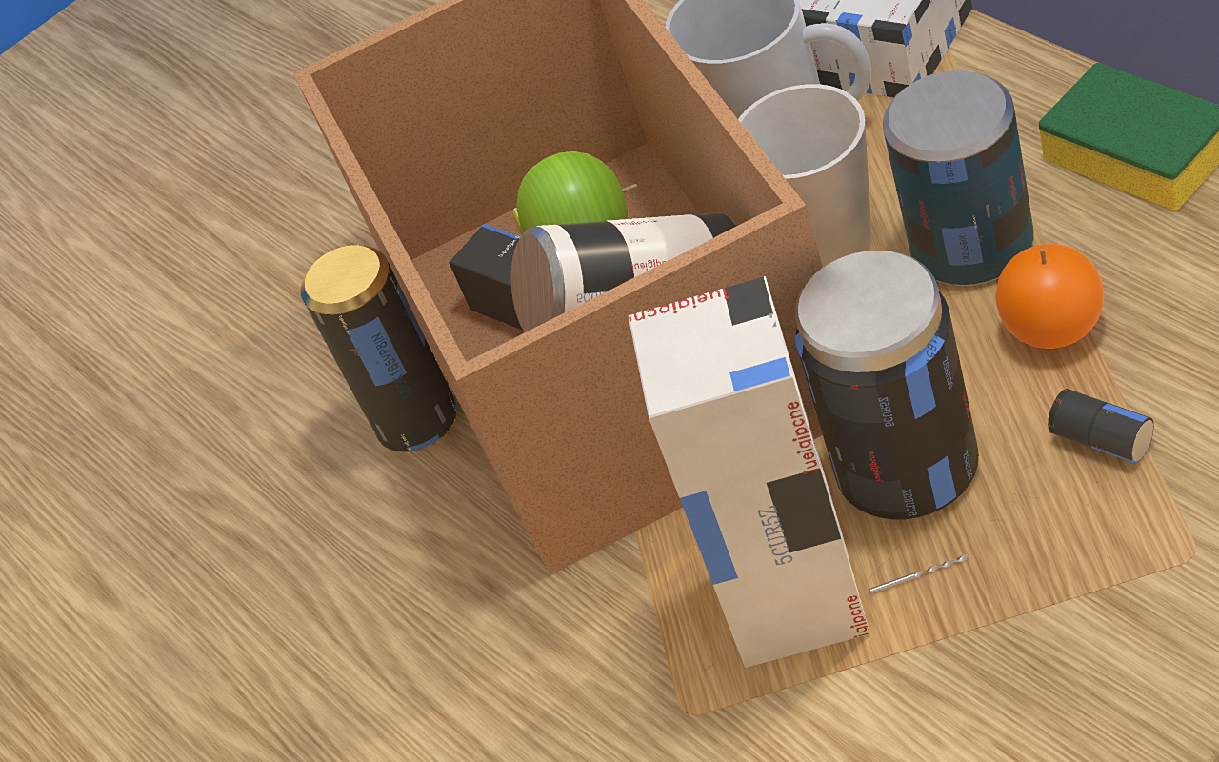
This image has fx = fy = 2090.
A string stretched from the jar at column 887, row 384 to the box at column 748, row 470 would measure 10.5 cm.
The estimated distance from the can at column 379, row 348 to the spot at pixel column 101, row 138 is 47.0 cm.
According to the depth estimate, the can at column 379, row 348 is 119.3 cm from the camera.
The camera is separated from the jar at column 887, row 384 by 104.5 cm.
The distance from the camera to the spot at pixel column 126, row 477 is 131.4 cm.
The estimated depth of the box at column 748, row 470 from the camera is 98.3 cm.
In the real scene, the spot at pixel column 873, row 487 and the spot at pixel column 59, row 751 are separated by 48.4 cm, point to point.
